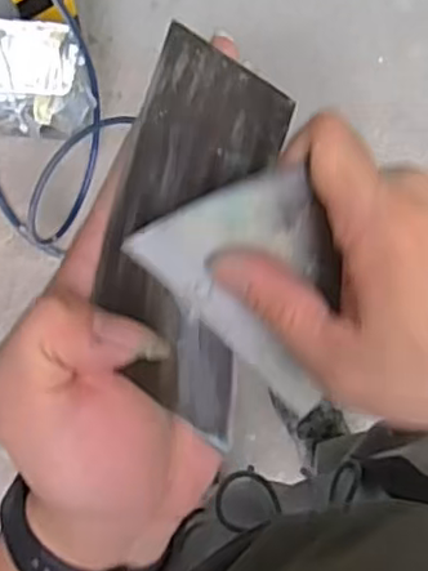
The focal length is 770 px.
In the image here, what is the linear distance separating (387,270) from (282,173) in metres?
0.05

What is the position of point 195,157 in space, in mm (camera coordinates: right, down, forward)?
(-7, -49, 292)

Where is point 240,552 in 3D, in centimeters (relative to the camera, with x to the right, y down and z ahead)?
(1.4, 14.4, 45.0)

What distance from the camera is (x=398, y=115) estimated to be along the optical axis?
136.3 cm

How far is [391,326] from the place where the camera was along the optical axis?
269 mm

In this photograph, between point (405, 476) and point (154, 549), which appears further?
point (405, 476)

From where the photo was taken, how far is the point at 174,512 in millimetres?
285

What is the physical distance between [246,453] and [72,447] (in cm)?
113.3

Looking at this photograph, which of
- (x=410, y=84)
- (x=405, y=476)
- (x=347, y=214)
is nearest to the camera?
(x=347, y=214)

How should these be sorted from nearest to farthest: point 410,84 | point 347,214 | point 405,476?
point 347,214
point 405,476
point 410,84

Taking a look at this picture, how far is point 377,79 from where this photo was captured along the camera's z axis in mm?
1363

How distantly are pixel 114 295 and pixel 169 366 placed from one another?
0.03 metres

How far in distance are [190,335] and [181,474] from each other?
49mm

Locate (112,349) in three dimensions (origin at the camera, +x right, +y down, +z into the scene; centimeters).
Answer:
(-3.2, 2.0, 24.7)

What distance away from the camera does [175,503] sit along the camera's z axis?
0.28 m

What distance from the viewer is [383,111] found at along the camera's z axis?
137.2cm

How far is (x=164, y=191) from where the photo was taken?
28.5cm

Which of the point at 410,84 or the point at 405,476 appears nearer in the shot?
the point at 405,476

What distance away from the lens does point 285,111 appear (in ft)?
1.05

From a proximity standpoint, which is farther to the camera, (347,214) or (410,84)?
(410,84)

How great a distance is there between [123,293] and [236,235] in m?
0.05

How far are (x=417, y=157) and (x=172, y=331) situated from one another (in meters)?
1.16

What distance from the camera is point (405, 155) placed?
1363 mm
